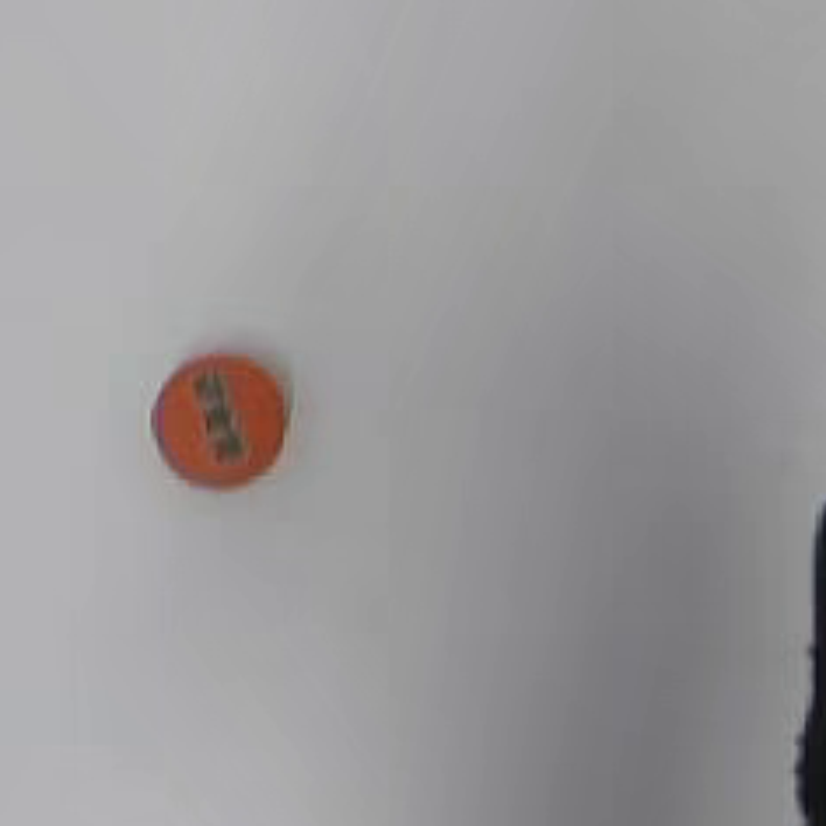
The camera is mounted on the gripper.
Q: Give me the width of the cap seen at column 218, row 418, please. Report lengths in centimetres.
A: The cap seen at column 218, row 418: about 3.0 centimetres.
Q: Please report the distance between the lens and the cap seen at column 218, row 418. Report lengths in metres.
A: 0.374 metres from the camera.
